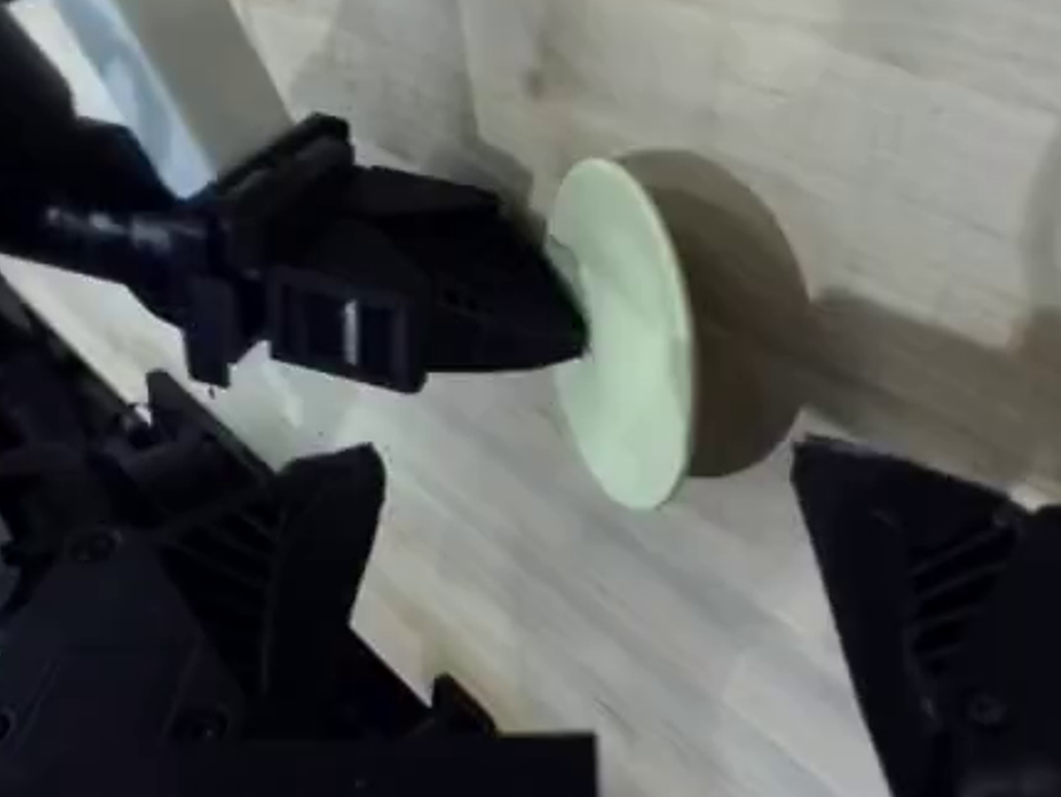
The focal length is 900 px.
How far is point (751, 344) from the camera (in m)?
0.289
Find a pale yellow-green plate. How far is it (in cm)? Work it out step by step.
Position in the image: (625, 388)
Edge pixels: (614, 164), (633, 507)
Span in the image = √((633 − 614)² + (507 − 164)²) = 344 px
Physical span ≈ 10.9 cm
Depth = focal length × physical span ÷ span in the image = 900 × 10.9 ÷ 344 = 28.5 cm
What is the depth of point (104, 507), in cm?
52.3
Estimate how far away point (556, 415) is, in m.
0.365
